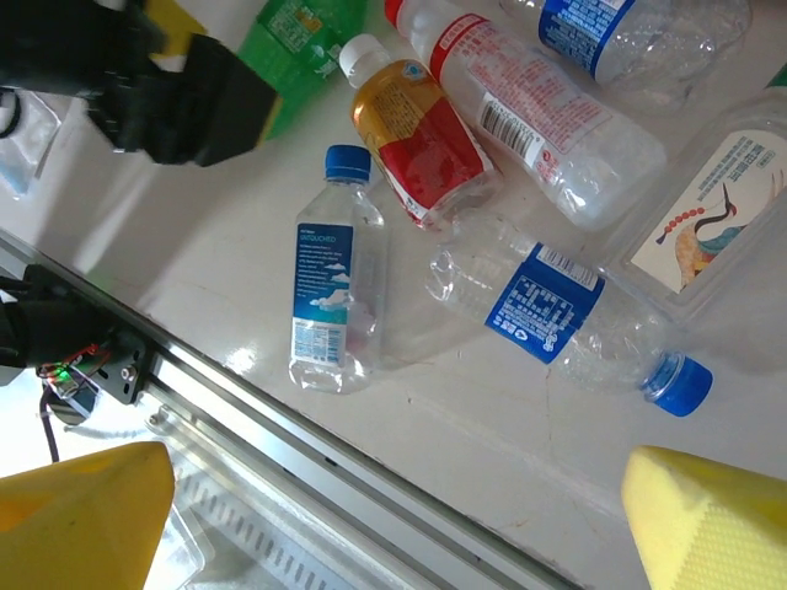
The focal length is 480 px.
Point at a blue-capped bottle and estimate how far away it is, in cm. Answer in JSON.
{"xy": [342, 232], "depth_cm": 30.1}
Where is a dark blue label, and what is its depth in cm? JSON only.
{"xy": [550, 295], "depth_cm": 24.6}
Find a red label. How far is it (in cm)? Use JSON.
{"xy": [460, 27], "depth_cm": 27.7}
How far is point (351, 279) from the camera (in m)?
0.30
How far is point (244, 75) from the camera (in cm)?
24.8
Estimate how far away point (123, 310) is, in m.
0.47
